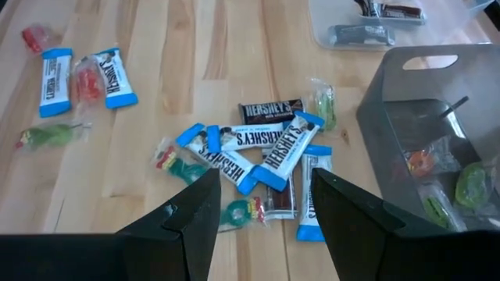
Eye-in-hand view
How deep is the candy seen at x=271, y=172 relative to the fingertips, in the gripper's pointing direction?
124 mm more.
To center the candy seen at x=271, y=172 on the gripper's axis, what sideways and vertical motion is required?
It's 12 mm to the right and 62 mm down.
